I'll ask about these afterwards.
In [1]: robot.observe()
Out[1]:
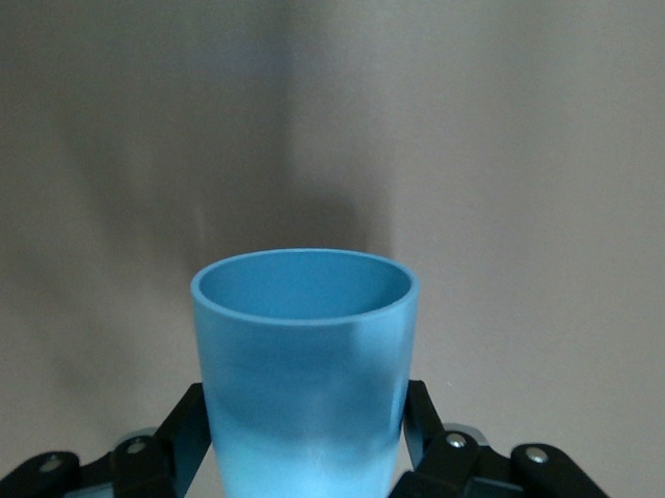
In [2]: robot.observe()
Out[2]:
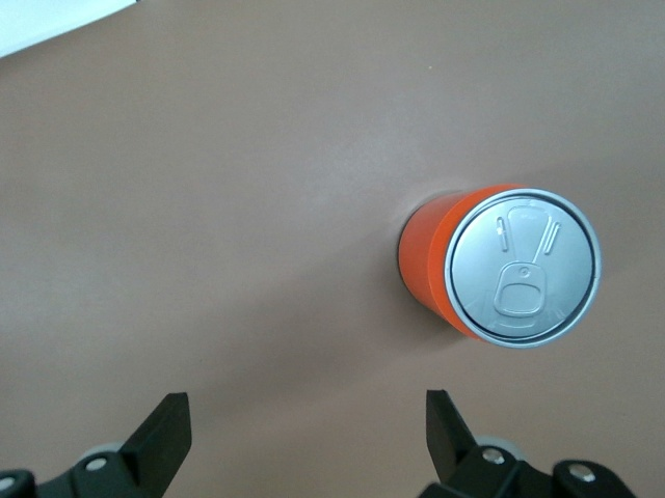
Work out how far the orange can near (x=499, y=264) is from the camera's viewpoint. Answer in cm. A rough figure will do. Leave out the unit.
41
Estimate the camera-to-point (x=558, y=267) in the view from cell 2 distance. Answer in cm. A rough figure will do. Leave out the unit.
41
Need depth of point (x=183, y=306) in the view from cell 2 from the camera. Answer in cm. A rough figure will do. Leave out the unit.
61
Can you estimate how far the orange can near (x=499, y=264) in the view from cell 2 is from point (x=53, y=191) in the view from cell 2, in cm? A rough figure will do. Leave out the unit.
62
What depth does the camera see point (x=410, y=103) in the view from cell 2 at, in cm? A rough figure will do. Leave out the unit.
59
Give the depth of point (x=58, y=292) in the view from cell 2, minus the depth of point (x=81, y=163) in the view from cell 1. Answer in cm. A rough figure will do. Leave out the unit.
41
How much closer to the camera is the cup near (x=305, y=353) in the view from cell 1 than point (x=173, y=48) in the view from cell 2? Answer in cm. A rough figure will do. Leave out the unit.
46
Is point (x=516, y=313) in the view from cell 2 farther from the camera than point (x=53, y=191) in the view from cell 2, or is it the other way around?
point (x=53, y=191) in the view from cell 2
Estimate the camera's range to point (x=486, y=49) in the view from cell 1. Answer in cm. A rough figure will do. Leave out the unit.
20
